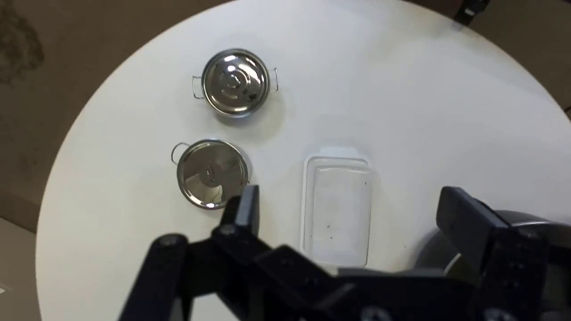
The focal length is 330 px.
The z-distance from the camera to the container at (341, 214) is 518 mm.
The camera sees the surface at (520, 39) at a depth of 1239 mm.
The camera is separated from the surface at (444, 128) by 500 mm.
Measured in 3D, the distance from the surface at (312, 41) to the container at (341, 214) is 275 mm.
From the viewpoint of this photo, the surface at (312, 41) is 510 mm away.
Relative to the camera, the surface at (392, 102) sits at a depth of 504 mm.
The surface at (355, 198) has a depth from the camera of 515 mm.
